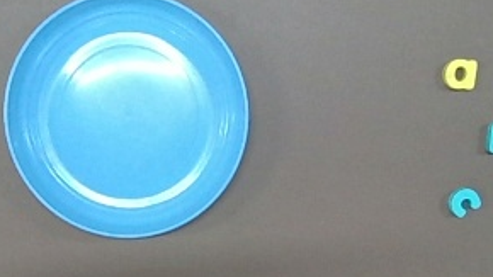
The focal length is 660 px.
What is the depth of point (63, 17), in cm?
52.2
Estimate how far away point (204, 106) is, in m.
0.545
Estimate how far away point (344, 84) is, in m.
0.549
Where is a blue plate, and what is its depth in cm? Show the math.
Pixel: (124, 90)
Endpoints: (39, 27), (213, 201)
Apparent span = √((213 - 39)² + (201 - 27)²) = 246 px
Actual span ≈ 19.8 cm
Distance = focal length × actual span / apparent span = 660 × 19.8 / 246 = 53.1 cm
